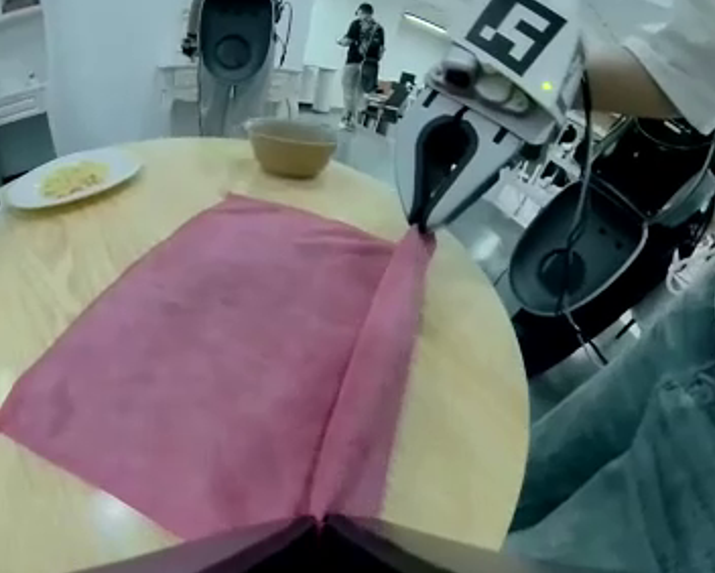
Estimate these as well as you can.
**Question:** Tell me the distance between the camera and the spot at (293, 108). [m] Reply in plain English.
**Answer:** Approximately 2.441 m.

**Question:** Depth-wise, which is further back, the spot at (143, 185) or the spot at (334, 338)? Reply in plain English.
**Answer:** That would be the spot at (143, 185).

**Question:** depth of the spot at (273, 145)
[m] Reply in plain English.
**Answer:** Somewhere near 0.328 m.

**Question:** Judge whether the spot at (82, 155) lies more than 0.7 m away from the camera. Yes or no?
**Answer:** no

